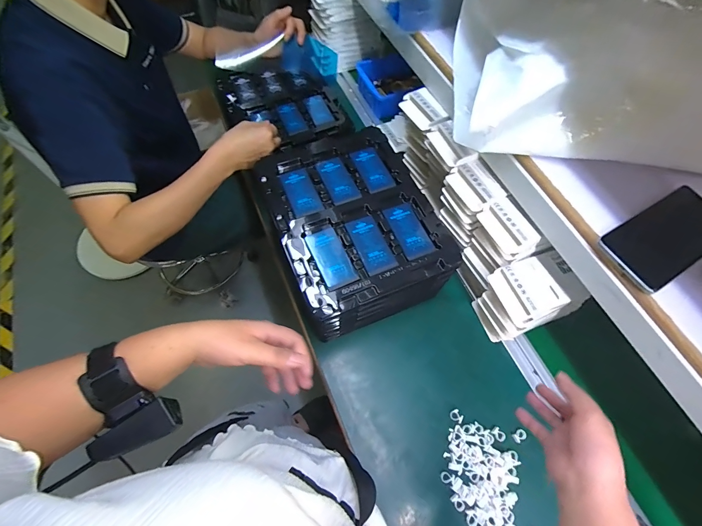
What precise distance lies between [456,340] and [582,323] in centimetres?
23.3

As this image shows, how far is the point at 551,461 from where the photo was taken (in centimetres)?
33.2

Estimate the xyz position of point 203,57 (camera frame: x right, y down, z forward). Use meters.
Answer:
(-0.413, -0.577, 0.903)

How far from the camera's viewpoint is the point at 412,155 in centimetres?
63.3

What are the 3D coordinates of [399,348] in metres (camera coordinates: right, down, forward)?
(0.080, 0.140, 0.528)

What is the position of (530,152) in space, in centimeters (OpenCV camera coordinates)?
(22.7, -14.0, 40.8)

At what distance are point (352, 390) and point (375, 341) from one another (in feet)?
0.276

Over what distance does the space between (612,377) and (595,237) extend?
30.6 centimetres

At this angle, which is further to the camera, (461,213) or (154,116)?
(154,116)

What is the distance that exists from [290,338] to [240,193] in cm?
63.4

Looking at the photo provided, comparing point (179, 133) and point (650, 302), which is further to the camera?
point (179, 133)

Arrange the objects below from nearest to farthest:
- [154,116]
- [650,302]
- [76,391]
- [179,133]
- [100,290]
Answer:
[76,391] → [650,302] → [154,116] → [179,133] → [100,290]

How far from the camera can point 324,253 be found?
0.437 m

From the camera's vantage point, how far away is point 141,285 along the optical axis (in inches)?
53.06

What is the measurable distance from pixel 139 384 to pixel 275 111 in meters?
0.582

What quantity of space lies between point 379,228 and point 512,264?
20.4 cm

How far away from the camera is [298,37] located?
691mm

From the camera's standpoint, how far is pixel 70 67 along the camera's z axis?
517 mm

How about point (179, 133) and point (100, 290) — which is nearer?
point (179, 133)

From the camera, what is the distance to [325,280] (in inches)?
16.50

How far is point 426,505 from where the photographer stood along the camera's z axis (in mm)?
448

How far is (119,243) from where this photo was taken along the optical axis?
49.7 centimetres

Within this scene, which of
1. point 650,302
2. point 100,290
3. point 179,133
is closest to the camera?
point 650,302
